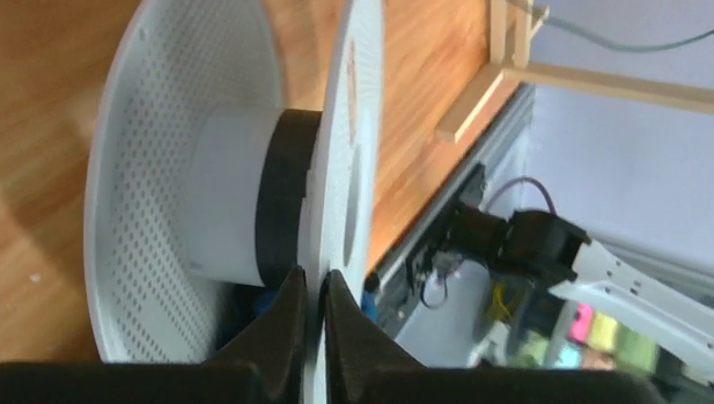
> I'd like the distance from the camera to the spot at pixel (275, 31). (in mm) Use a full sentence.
The camera depth at the spot at pixel (275, 31) is 298 mm.
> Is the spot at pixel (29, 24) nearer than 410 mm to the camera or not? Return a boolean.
true
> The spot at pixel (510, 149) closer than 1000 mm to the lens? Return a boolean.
true
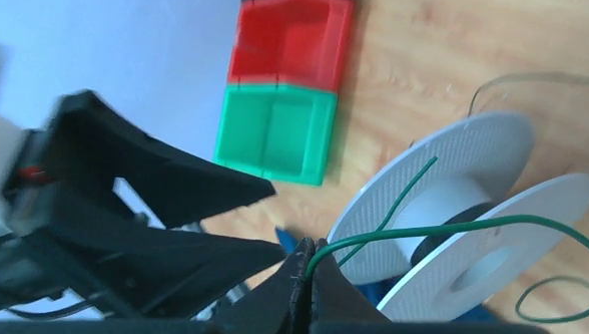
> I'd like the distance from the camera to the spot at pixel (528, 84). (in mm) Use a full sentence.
The camera depth at the spot at pixel (528, 84) is 394 mm.
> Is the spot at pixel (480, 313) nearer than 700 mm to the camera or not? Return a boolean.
true
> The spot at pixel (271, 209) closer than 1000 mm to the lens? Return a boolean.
true
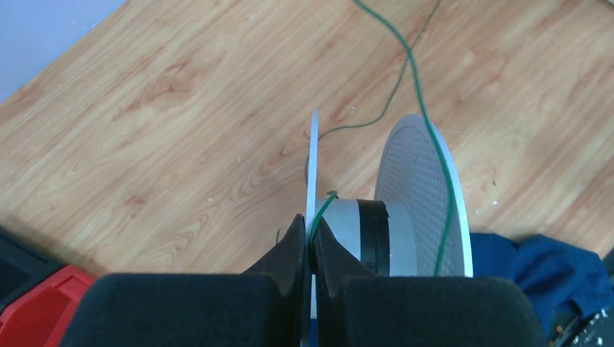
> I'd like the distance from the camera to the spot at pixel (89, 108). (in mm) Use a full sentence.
The camera depth at the spot at pixel (89, 108) is 428 mm.
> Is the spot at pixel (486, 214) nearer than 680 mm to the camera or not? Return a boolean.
true
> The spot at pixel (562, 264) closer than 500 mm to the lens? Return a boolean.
true
